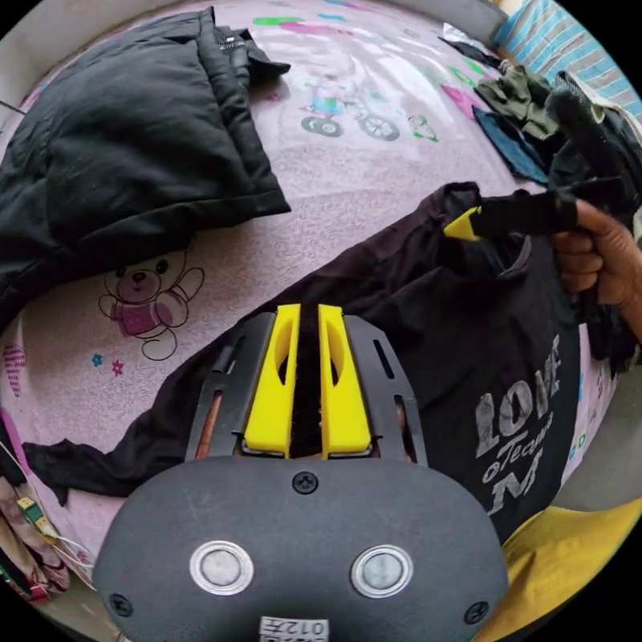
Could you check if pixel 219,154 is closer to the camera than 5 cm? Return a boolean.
False
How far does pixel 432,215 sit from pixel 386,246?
~8.6 cm
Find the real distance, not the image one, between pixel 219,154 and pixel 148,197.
~6.1 cm
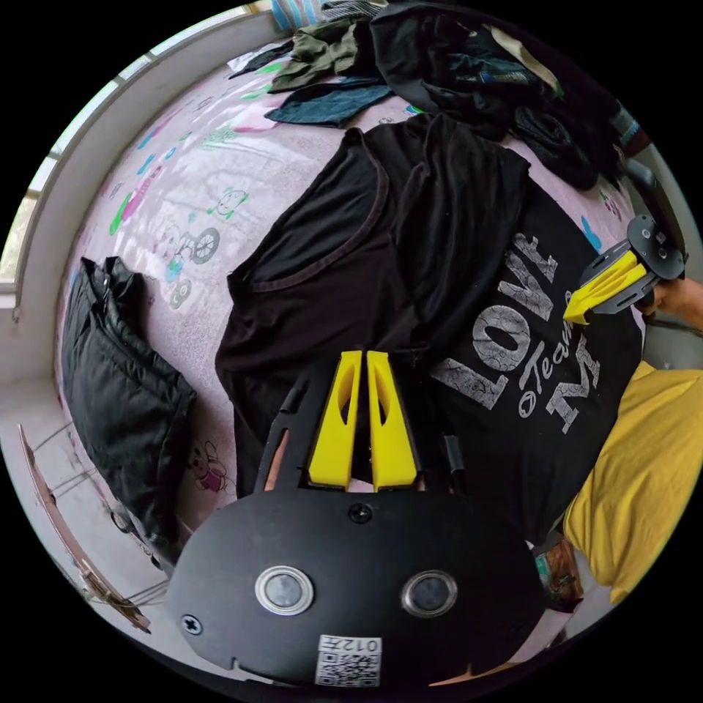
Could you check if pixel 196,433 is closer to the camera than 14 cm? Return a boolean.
False
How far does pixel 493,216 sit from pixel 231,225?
~37.7 cm
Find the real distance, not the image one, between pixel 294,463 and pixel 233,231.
~32.6 cm
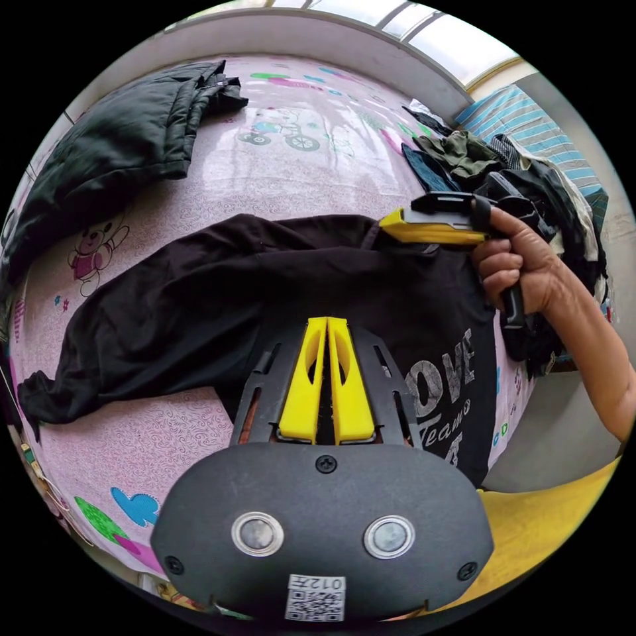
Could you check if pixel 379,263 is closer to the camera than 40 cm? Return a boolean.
True
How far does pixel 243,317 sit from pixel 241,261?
~5.5 cm
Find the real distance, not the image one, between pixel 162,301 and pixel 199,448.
~15.5 cm
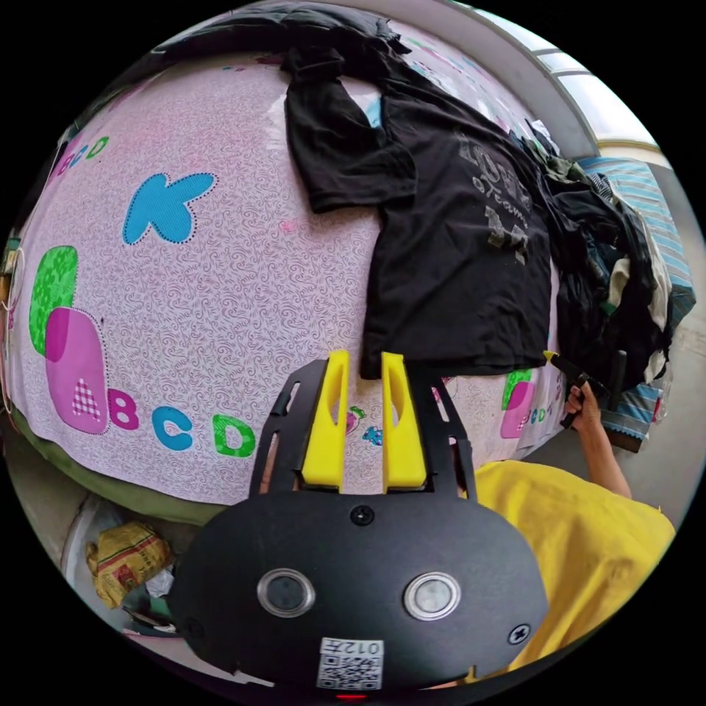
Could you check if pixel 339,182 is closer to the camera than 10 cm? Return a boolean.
False
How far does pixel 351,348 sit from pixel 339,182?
~17.4 cm
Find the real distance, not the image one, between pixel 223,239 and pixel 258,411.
~16.4 cm
